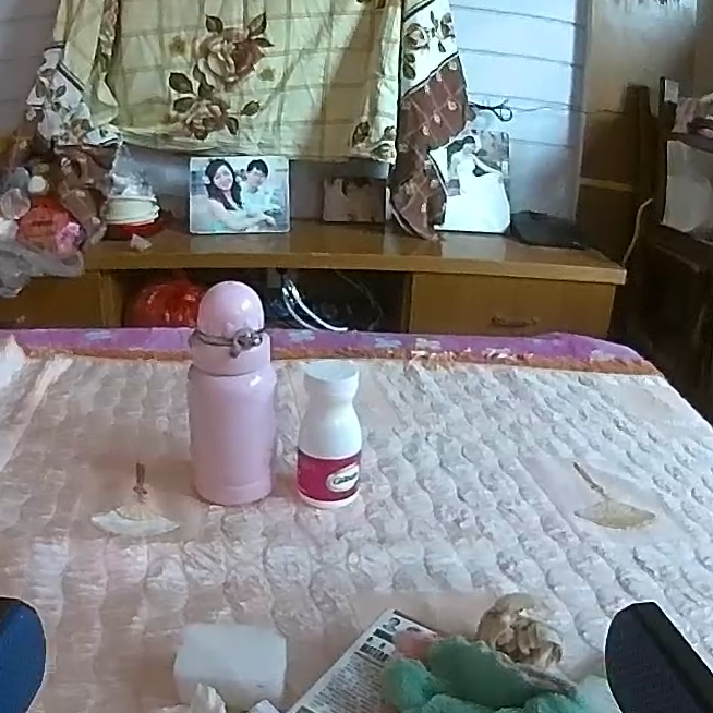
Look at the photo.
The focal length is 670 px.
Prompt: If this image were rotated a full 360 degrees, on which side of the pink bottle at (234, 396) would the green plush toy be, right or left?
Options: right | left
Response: right

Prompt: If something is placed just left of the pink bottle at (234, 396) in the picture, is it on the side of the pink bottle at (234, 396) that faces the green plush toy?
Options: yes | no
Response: no

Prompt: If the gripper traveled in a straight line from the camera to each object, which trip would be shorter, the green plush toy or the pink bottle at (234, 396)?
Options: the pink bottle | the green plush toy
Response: the green plush toy

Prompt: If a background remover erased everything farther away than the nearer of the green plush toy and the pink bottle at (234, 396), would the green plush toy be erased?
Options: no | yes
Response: no

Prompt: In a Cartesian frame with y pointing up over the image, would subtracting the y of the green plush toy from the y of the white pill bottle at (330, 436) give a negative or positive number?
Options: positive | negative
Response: positive

